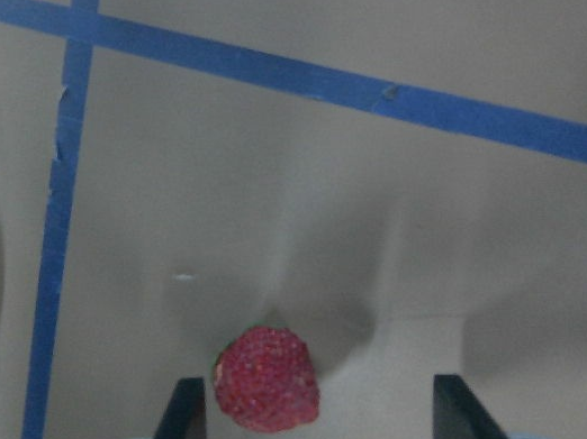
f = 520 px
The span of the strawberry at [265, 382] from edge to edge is 3.1 cm.
